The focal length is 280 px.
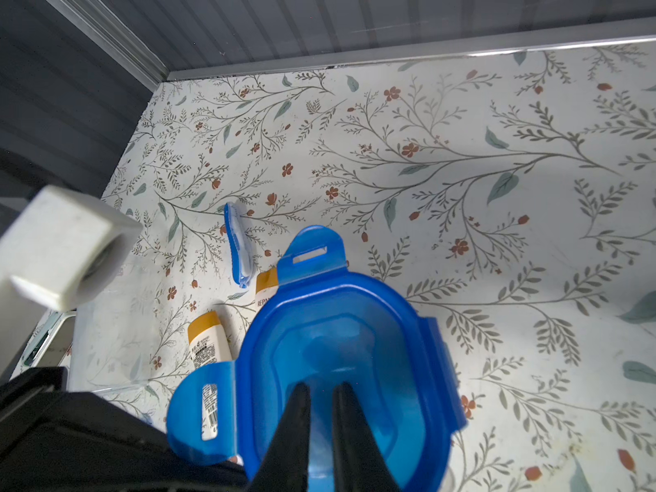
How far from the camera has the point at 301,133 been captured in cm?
35.4

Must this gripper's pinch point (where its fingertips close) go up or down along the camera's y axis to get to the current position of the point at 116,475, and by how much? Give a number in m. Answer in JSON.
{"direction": "down", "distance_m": 0.021}

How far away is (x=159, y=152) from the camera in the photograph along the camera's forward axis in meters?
0.472

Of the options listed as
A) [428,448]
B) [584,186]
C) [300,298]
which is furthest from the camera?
[584,186]

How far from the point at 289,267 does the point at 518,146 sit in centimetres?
24.0

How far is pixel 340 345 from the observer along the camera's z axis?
0.349ft

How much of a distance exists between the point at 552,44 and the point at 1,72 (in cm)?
74.0

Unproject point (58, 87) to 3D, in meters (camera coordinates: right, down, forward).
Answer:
(-0.472, -0.259, 0.472)

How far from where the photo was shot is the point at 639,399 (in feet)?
0.571

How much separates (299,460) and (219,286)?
29.4cm

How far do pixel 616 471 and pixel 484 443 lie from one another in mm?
68

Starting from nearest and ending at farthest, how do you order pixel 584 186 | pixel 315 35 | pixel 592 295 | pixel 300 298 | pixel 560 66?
pixel 300 298
pixel 592 295
pixel 584 186
pixel 560 66
pixel 315 35

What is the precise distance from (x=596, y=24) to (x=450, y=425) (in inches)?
14.51

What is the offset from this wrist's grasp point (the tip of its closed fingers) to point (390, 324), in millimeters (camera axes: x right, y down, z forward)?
(24, -22, 7)

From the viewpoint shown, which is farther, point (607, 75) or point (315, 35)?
point (315, 35)

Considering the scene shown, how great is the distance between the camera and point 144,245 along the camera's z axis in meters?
0.413

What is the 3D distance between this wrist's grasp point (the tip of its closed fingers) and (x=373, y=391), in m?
0.017

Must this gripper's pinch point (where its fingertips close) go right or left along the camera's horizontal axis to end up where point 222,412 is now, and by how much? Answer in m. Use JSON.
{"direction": "left", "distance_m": 0.043}

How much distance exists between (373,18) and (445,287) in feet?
1.039

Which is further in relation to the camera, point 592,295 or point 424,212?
point 424,212

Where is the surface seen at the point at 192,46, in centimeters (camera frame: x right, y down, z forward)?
(-25.2, -34.4, 50.2)

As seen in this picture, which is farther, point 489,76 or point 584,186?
point 489,76

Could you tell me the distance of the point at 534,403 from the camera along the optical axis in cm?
19.2

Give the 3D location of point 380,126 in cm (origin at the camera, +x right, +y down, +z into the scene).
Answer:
(5.8, -12.5, 30.9)

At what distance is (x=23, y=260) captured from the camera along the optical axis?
73mm

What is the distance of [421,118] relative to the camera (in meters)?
0.291

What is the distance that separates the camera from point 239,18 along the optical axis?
1.339 ft
